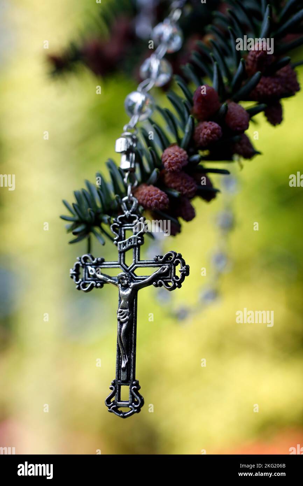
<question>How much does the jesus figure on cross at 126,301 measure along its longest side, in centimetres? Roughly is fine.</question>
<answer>~2 cm</answer>
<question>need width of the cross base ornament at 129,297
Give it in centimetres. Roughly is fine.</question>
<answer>~2 cm</answer>
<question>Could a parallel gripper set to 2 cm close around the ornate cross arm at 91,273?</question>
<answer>yes</answer>
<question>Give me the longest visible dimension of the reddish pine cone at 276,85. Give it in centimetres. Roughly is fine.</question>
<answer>~1 cm</answer>
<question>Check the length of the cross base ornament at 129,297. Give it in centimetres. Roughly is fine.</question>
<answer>~5 cm</answer>
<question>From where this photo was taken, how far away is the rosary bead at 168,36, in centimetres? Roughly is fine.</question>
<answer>~18 cm</answer>
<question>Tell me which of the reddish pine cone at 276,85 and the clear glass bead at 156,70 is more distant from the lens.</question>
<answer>the clear glass bead</answer>
